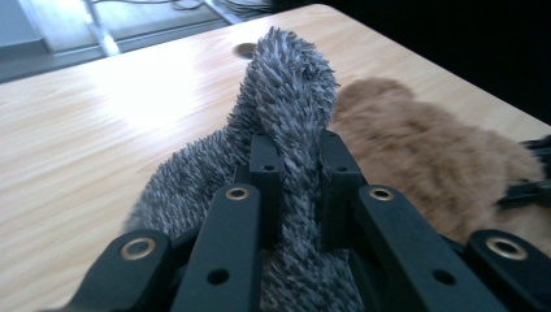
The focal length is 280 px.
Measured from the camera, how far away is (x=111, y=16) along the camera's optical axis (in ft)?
5.585

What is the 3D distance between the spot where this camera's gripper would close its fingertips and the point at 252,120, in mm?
21

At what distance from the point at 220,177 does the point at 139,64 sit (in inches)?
13.46

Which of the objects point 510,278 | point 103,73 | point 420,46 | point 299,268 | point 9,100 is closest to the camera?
point 510,278

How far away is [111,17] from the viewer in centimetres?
169.5

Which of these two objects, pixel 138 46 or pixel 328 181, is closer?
pixel 328 181

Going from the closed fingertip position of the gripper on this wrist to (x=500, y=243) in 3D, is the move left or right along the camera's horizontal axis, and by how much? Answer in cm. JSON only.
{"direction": "right", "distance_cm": 4.4}

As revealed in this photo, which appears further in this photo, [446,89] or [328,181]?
[446,89]

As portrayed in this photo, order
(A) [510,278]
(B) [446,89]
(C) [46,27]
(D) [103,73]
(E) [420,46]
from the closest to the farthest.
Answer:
(A) [510,278]
(D) [103,73]
(B) [446,89]
(E) [420,46]
(C) [46,27]

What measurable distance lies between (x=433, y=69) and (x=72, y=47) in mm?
1705

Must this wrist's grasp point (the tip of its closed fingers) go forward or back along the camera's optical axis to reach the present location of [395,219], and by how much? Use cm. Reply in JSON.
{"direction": "back", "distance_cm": 4.2}

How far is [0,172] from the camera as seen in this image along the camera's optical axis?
25.9 cm

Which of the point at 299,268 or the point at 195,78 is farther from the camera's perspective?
the point at 195,78

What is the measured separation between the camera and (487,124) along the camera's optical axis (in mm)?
380

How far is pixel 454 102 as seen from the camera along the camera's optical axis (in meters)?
0.406

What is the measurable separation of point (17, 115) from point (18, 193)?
0.367 ft

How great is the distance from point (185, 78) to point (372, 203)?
0.359m

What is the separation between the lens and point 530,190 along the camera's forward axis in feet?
0.755

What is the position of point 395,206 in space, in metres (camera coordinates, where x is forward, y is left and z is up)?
(0.070, -0.030, -0.012)

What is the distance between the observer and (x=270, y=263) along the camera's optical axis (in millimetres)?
87

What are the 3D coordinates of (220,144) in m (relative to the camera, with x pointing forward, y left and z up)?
(0.127, 0.025, 0.005)

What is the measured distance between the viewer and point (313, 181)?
0.093 meters

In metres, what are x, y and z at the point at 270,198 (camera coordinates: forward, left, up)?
(0.085, 0.001, -0.013)

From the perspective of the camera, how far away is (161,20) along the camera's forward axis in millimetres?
1740

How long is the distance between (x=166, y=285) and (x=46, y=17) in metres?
2.177

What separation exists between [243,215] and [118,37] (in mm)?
1866

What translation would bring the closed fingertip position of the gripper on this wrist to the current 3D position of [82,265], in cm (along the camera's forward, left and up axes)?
(10.7, 15.3, -8.9)
